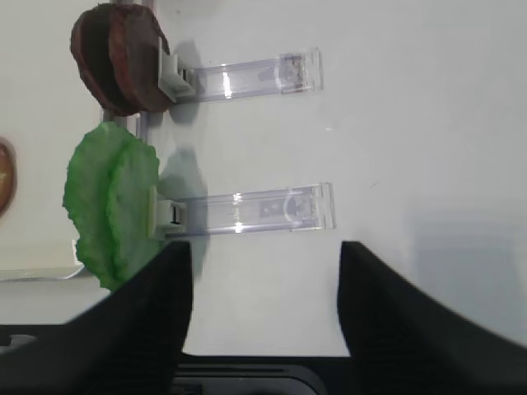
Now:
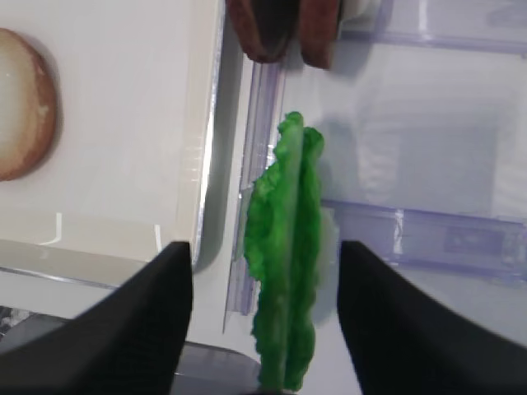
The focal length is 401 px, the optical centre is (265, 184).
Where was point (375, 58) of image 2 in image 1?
[201, 110]
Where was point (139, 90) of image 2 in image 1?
[64, 156]
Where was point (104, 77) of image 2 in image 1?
[43, 152]
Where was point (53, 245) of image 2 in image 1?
[6, 269]
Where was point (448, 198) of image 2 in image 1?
[257, 183]
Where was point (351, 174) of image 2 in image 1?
[197, 180]
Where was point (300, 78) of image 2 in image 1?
[160, 129]
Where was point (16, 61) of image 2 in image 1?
out of view
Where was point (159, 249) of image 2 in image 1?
[77, 257]
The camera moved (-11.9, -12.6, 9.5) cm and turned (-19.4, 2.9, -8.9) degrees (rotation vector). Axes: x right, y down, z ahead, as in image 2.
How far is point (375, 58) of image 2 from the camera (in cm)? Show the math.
In image 1: (201, 110)
Lens distortion: small
Corrected for the turn = (201, 110) rotated by (19.4, -2.9, 8.9) degrees = (195, -60)
Parallax in x = 195 - 375 = -180 px
Pixels from centre = 195 - 265 = -70 px
Depth = (focal length · move right - pixels from centre · move ahead) / parallax = (401 · (-11.9) - (-70) · 9.5) / (-180) = (-4771.9 - (-665)) / (-180) = -4106.9 / (-180) = 22.8 cm
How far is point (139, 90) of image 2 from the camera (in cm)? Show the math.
In image 1: (64, 156)
Lens distortion: small
Corrected for the turn = (64, 156) rotated by (19.4, -2.9, 8.9) degrees = (34, -30)
Parallax in y = -30 - 90 = -120 px
Pixels from centre = -30 - 184 = -214 px
Depth = (focal length · move down - pixels from centre · move ahead) / parallax = (401 · (-12.6) - (-214) · 9.5) / (-120) = (-5052.6 - (-2033)) / (-120) = -3019.6 / (-120) = 25.2 cm
